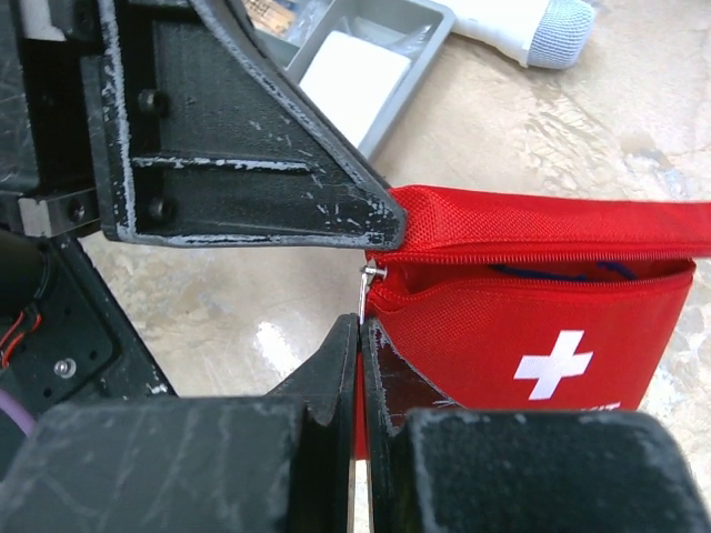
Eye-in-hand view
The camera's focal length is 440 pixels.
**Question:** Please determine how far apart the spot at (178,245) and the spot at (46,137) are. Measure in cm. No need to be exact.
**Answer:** 4 cm

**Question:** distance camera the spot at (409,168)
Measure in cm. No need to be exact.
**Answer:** 31 cm

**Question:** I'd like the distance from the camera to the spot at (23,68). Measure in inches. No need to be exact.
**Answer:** 4 in

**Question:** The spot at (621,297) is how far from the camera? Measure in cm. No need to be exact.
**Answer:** 17 cm

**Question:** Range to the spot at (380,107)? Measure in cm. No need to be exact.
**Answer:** 30 cm

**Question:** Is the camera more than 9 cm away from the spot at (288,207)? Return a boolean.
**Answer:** true

